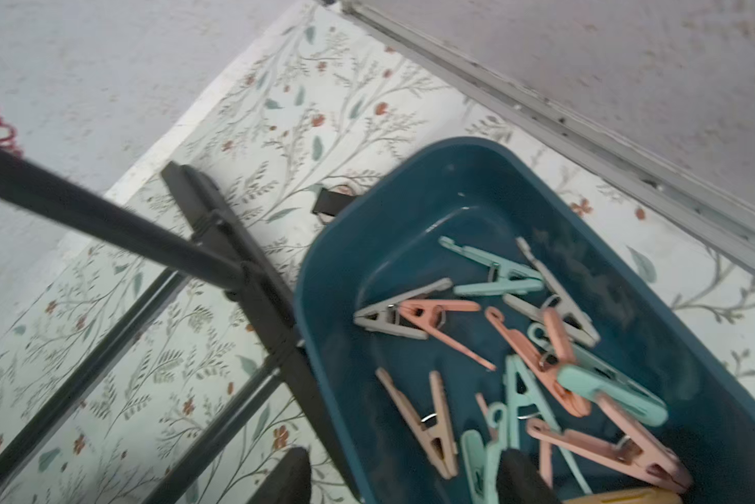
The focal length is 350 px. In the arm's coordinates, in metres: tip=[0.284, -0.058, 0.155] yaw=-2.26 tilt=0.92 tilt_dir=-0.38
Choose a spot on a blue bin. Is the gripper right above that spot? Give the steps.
Blue bin: at (448, 184)
Spot straight below the gripper: (486, 447)
Gap right in the image ≈ -0.009 m
Gap up in the image ≈ 0.161 m
Image right, in the arm's axes = (cos(yaw), sin(yaw)) = (cos(-2.26), sin(-2.26)) = (-0.636, -0.772)
Image up, in the arm's axes = (-sin(yaw), cos(yaw)) = (0.772, -0.636)
Move = gap right × image right + gap up × image up = -0.009 × (-0.636, -0.772) + 0.161 × (0.772, -0.636) = (0.130, -0.095) m
New position = tip + move = (0.284, -0.058) + (0.130, -0.095) = (0.414, -0.153) m
Length of the move = √(0.130² + (-0.095)²) = 0.161 m
Lined up (within 0.02 m)? 0.161 ≥ 0.02, so no
